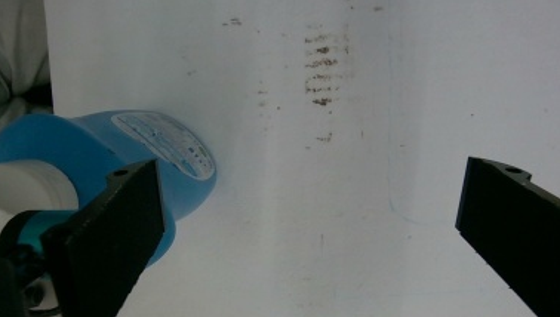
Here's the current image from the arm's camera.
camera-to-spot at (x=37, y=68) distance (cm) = 42
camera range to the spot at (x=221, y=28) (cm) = 28
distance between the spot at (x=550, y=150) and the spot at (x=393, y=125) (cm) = 16
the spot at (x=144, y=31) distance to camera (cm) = 28
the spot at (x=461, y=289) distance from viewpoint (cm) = 32
